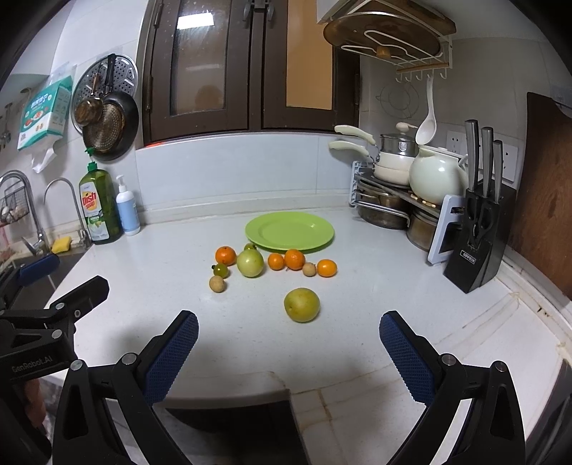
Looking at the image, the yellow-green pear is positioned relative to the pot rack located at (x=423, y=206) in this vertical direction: down.
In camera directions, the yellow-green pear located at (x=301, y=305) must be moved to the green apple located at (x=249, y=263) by 9 cm to the left, 5 cm up and 9 cm forward.
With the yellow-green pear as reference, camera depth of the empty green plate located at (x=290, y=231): farther.
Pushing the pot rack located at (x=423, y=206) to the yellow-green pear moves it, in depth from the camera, closer
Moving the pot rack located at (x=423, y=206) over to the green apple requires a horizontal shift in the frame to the left.
